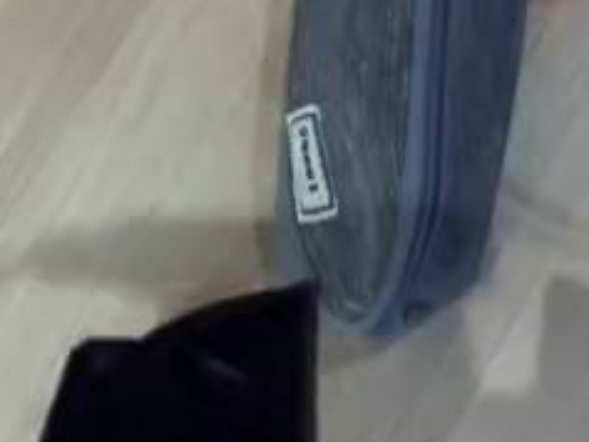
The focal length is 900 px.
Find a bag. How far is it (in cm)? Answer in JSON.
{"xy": [403, 28], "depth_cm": 25.6}
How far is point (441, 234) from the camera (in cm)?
27.5
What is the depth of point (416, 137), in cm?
25.8
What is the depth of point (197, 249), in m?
0.339
